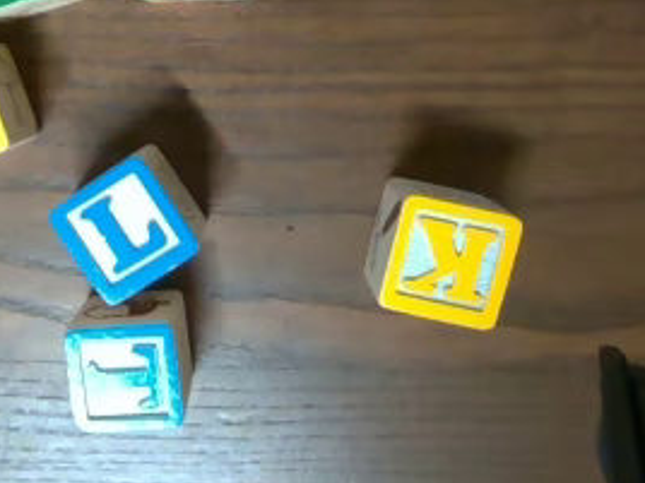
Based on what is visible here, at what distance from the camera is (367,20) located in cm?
22.1

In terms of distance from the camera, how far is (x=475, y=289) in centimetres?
20.9

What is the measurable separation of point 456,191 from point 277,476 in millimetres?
104

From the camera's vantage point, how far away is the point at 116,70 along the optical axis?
0.714 ft

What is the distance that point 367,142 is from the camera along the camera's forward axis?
0.229 metres

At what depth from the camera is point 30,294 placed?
231 mm

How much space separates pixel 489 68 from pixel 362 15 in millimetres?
39

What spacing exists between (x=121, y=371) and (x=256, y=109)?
8.3 cm

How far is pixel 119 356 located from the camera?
20.6 cm

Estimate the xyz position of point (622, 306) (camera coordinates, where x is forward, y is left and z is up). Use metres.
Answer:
(0.247, -0.084, -0.018)

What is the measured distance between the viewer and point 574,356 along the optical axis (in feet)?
0.818

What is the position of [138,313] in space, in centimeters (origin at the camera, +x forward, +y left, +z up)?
(21.3, 5.1, -2.0)

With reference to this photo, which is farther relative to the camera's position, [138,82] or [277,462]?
[277,462]

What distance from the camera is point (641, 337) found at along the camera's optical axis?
24.9 centimetres

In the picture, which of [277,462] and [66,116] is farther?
[277,462]

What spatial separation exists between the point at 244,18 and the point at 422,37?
0.050m

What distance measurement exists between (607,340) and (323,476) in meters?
0.093

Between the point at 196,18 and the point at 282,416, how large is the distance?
12.3 cm

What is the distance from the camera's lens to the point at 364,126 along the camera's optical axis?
0.228 m

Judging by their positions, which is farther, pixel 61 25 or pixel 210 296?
pixel 210 296

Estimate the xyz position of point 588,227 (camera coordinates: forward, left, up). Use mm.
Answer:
(240, -74, 5)
